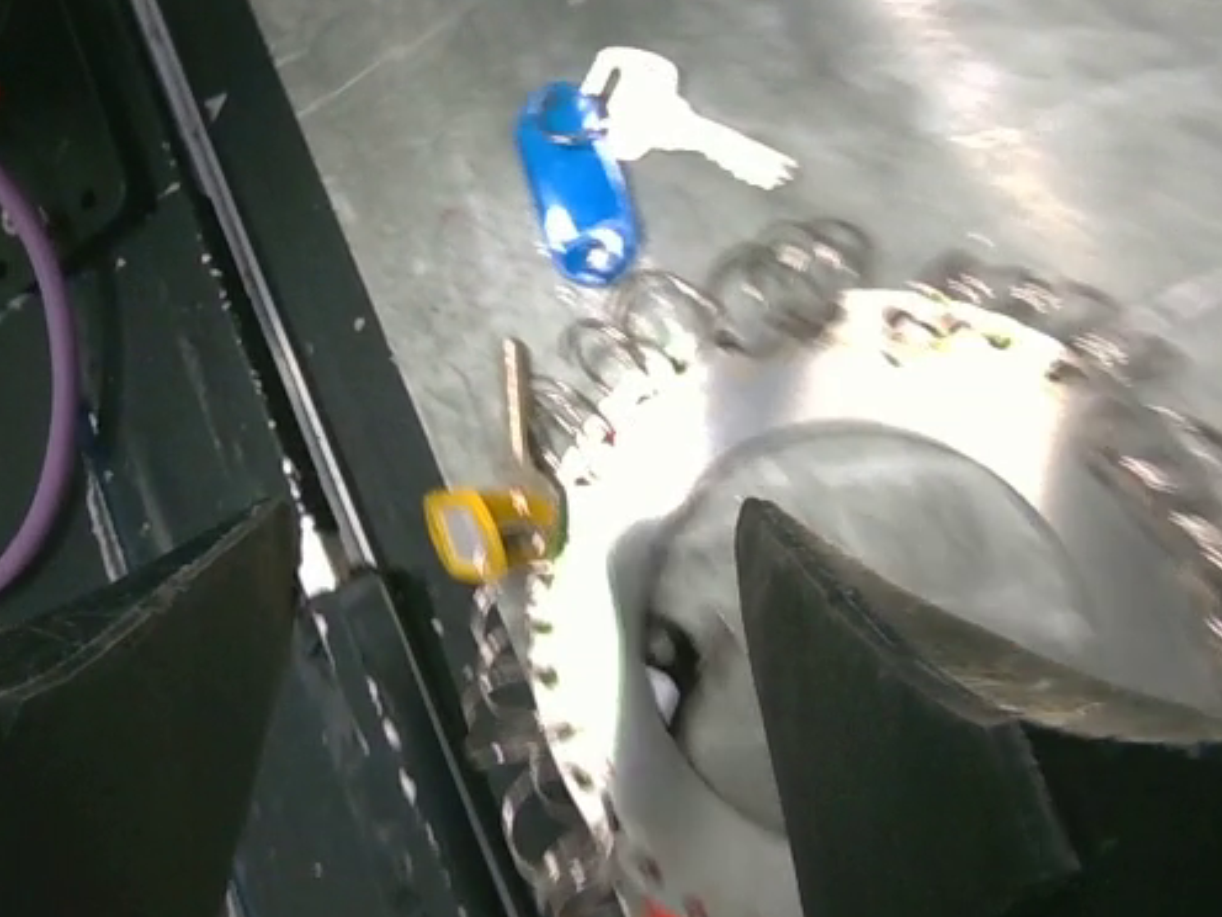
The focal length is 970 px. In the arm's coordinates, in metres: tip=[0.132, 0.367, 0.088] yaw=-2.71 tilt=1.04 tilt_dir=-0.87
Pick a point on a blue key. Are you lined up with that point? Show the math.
Blue key: pixel (590, 228)
Spot straight below the gripper: (662, 516)
Offset right in the image ≈ -0.015 m
Offset up in the image ≈ 0.066 m
Image right, in the arm's axes = (cos(yaw), sin(yaw)) = (cos(-2.71), sin(-2.71)) = (-0.908, -0.418)
Image up, in the arm's axes = (-sin(yaw), cos(yaw)) = (0.418, -0.908)
Move = offset right * image right + offset up * image up = -0.015 * (-0.908, -0.418) + 0.066 * (0.418, -0.908) = (0.041, -0.054) m
New position = tip + move = (0.132, 0.367) + (0.041, -0.054) = (0.173, 0.313) m
Length of the move = sqrt(0.041^2 + (-0.054)^2) = 0.068 m
Lined up (within 0.02 m)? 0.068 >= 0.02, so no
